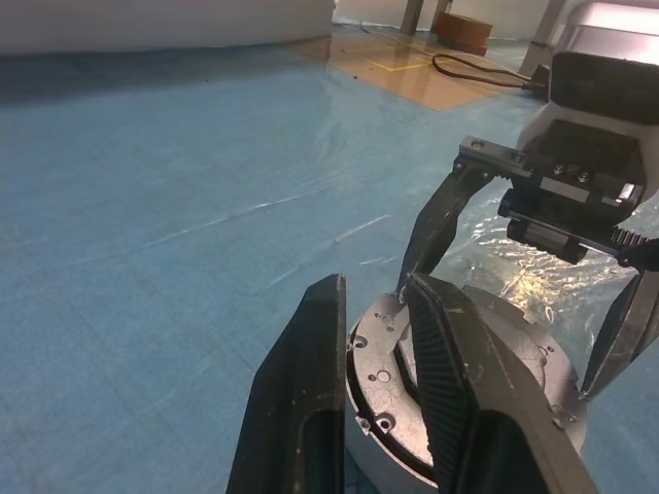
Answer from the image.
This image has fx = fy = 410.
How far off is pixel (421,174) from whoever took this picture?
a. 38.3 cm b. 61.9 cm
a
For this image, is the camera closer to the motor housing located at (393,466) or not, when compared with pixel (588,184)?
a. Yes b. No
a
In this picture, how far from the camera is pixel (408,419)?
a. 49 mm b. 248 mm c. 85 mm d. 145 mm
d
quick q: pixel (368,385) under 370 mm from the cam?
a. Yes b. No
a
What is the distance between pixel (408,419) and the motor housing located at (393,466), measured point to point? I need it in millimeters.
17 mm
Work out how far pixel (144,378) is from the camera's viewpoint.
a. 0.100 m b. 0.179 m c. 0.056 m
b
